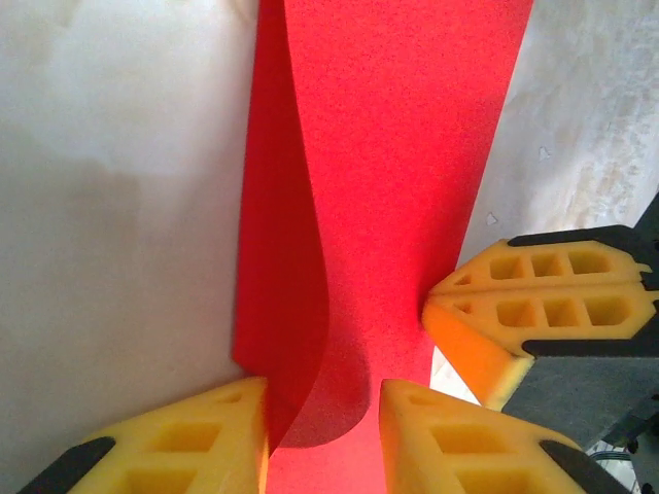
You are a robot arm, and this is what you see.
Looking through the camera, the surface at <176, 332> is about 78 millimeters away.
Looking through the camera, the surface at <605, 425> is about 119 millimeters away.
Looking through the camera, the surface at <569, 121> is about 204 millimeters away.
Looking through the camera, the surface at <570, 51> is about 181 millimeters away.
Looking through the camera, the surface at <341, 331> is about 113 millimeters away.
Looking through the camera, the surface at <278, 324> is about 87 millimeters away.
